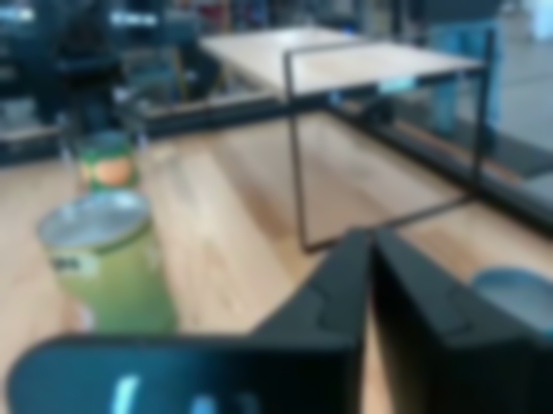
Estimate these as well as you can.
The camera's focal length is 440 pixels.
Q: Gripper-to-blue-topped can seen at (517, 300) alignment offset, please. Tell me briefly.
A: It needs 123 mm right and 137 mm down.
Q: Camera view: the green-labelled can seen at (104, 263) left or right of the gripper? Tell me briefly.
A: My answer: left.
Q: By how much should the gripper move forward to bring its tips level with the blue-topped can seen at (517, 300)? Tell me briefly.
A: 159 mm forward.
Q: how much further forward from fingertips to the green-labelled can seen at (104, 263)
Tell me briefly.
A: Roughly 132 mm.
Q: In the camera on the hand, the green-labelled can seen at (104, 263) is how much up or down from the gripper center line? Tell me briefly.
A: You need 91 mm down.
